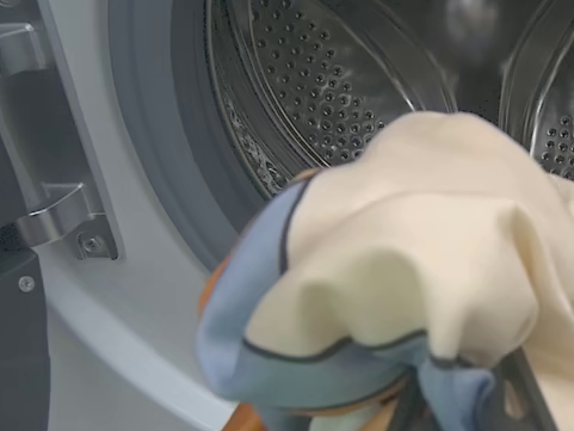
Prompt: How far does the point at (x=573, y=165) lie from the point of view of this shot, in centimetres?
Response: 57.2

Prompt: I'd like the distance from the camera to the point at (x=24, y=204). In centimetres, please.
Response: 29.3

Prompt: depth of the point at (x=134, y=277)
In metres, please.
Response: 0.351

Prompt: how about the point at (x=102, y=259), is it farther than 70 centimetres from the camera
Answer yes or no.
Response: No.

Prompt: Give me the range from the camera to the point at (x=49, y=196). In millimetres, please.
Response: 316

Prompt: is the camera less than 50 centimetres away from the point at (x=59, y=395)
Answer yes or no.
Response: Yes.

